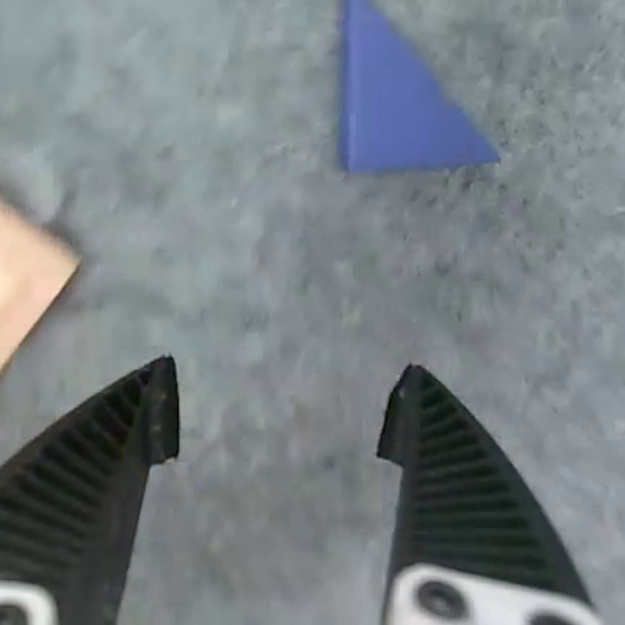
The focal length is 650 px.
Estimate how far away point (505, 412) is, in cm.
22.8
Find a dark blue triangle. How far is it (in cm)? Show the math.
Location: (398, 122)
Edges: (340, 139), (426, 70)
Span in pixels = √((426 - 340)² + (139 - 70)²) = 110 px
Actual span ≈ 3.0 cm
Depth = focal length × actual span / span in pixels = 650 × 3.0 / 110 = 17.7 cm
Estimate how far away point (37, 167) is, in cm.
17.3
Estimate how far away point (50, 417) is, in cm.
19.1
